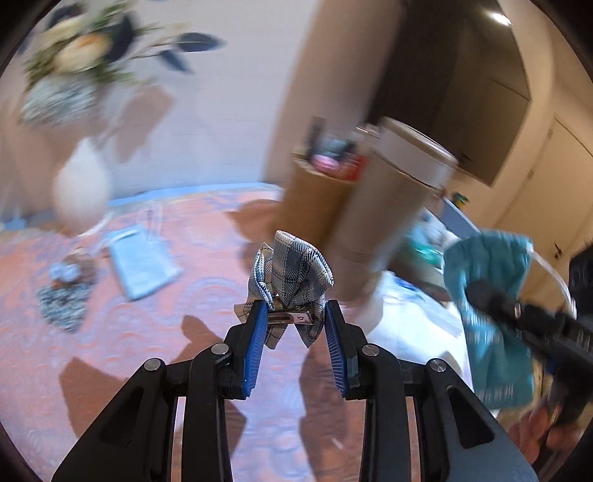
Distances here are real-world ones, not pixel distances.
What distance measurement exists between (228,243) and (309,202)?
11.2 cm

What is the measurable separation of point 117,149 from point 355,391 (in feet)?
1.30

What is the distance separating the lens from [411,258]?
25.9 cm

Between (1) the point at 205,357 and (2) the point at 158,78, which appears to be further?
(2) the point at 158,78

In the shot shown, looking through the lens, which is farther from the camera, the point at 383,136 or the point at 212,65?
the point at 212,65

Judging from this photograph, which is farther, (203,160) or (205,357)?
(203,160)

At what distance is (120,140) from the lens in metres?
0.24

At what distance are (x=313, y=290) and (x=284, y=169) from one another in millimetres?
365

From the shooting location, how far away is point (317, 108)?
1.176 ft

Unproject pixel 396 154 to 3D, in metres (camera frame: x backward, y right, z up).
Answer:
(-0.152, 0.079, 0.072)

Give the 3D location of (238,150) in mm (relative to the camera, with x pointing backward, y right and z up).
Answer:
(-359, -96, 167)

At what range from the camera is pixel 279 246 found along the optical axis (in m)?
0.12

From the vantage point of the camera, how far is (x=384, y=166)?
16.4 cm

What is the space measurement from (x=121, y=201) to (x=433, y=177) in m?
0.42

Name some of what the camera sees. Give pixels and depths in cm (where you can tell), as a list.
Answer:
- teal cloth pouch (489, 334)
- orange patterned desk (133, 340): 15.8 cm
- pale blue folded cloth (143, 265): 20.0 cm
- plaid fabric bow (291, 276): 12.0 cm

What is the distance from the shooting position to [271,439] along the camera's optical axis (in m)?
0.13

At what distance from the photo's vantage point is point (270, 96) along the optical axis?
309mm

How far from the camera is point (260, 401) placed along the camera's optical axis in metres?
0.16
